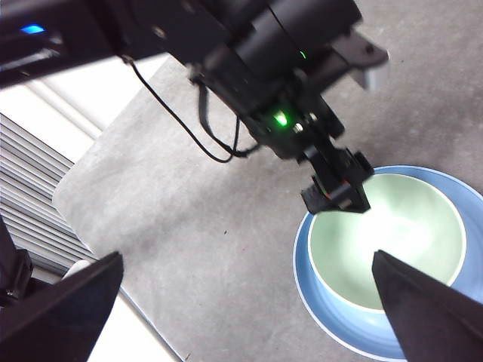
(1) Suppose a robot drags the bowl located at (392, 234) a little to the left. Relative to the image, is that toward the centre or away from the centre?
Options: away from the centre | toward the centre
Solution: toward the centre
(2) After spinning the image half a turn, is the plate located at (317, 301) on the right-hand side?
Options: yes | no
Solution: no
